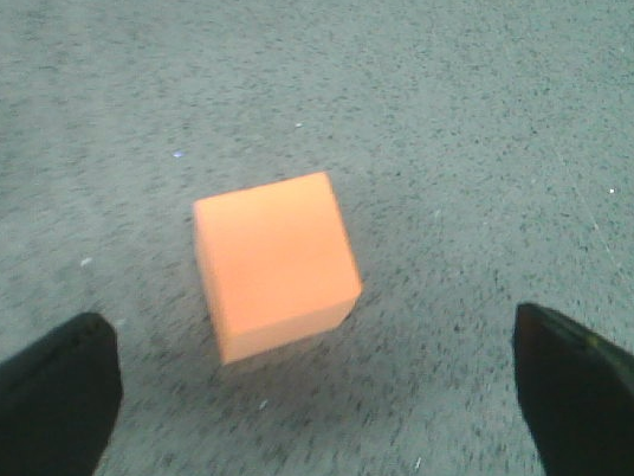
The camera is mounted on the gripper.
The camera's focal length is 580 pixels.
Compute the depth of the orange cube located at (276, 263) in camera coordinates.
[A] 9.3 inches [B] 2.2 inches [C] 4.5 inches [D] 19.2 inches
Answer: [A] 9.3 inches
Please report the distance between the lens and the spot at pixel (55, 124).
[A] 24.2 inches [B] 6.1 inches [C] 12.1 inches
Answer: [C] 12.1 inches
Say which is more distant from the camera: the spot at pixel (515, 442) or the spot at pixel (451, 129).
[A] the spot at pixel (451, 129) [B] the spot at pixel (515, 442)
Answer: [A] the spot at pixel (451, 129)
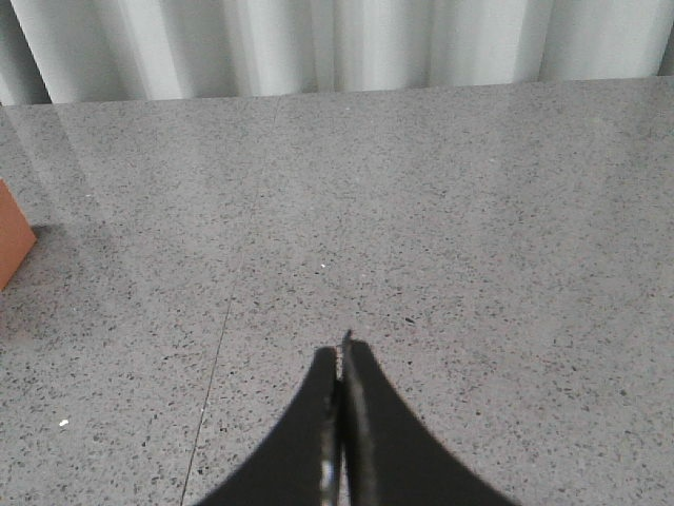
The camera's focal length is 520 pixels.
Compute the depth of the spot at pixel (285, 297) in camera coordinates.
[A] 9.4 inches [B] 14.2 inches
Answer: [B] 14.2 inches
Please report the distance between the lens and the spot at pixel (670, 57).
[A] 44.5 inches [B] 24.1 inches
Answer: [B] 24.1 inches
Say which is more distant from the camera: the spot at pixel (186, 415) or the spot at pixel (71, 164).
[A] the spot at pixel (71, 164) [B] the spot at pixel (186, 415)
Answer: [A] the spot at pixel (71, 164)
